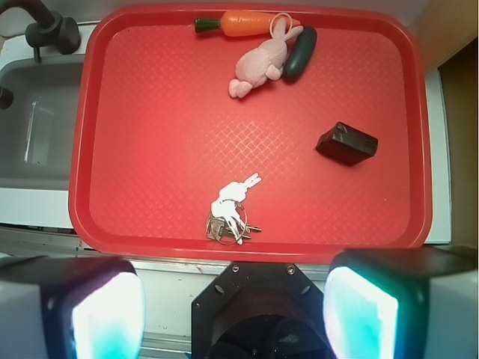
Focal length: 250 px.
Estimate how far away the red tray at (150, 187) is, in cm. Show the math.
Physical span: about 45.6 cm
Opposite edges: (76, 127), (428, 137)
Span in the image = sqrt((428 - 76)^2 + (137 - 127)^2) = 352 px
Distance = focal length * physical span / span in the image = 250 * 45.6 / 352 = 32.4 cm
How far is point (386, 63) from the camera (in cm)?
32.7
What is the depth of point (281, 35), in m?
0.30
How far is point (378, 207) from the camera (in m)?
0.31
